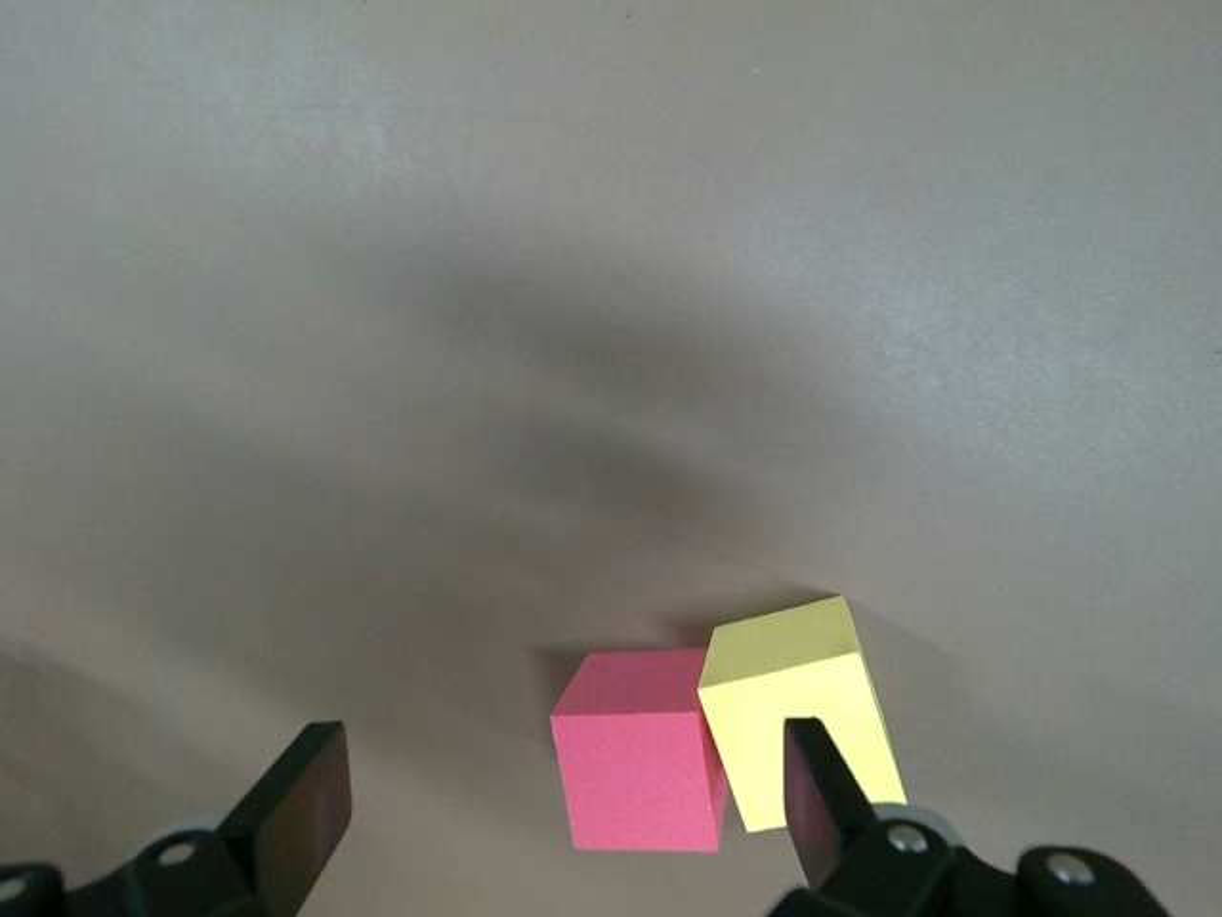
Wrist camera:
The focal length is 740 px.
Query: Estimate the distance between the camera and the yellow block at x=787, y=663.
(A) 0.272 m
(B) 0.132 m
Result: A
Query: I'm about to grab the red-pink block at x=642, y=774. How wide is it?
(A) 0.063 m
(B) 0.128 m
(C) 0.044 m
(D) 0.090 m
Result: A
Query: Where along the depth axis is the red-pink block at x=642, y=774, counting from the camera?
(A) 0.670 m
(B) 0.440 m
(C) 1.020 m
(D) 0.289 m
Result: D
